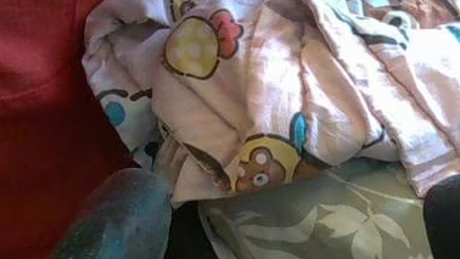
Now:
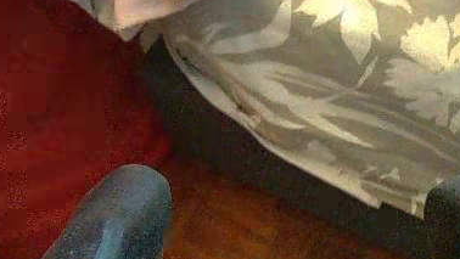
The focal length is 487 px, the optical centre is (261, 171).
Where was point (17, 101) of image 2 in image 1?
[59, 227]
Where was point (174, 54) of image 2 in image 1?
[204, 219]
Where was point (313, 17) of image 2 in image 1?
[331, 230]
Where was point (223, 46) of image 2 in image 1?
[251, 230]
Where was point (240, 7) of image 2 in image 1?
[274, 206]
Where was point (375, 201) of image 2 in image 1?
out of view
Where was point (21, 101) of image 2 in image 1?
[62, 228]
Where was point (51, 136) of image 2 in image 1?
out of view
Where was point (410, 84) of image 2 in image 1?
out of view
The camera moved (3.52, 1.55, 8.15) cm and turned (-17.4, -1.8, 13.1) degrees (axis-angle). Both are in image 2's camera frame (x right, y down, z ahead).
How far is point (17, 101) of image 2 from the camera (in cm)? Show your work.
Same point in image 1: (59, 227)
Lens distortion: small
Without the rotation = (59, 227) rotated by (17.4, 1.8, -13.1) degrees = (78, 122)
Disparity in x = 78 - 17 = 61 px
Pixels from centre = 78 - 261 = -183 px
Depth = (focal length × move right - pixels from centre × move ahead) / disparity = (487 × 3.52 - (-183) × 8.15) / 61 = (1714.24 - (-1491.45)) / 61 = 3205.69 / 61 = 52.6 cm
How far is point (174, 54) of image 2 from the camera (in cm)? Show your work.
Same point in image 1: (204, 219)
Lens distortion: small
Without the rotation = (204, 219) rotated by (17.4, 1.8, -13.1) degrees = (214, 81)
Disparity in x = 214 - 174 = 40 px
Pixels from centre = 214 - 261 = -47 px
Depth = (focal length × move right - pixels from centre × move ahead) / disparity = (487 × 3.52 - (-47) × 8.15) / 40 = (1714.24 - (-383.05)) / 40 = 2097.29 / 40 = 52.4 cm
